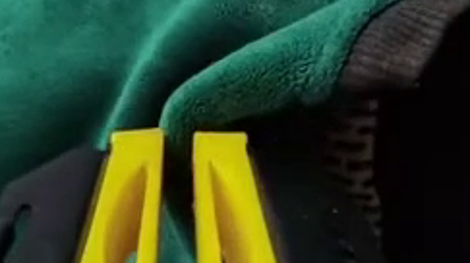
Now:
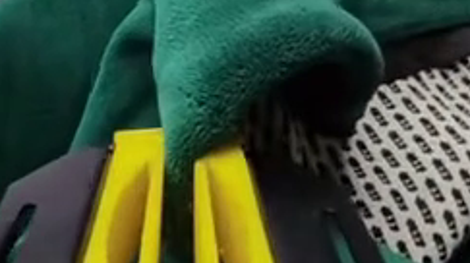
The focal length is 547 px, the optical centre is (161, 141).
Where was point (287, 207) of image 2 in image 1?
on the gripper
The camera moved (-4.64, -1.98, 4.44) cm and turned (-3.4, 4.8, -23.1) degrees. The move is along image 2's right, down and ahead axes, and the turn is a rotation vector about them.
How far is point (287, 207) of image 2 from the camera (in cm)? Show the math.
Match in image 1: it moves with the camera, so can't triangulate
Depth by eye ≈ 9.9 cm
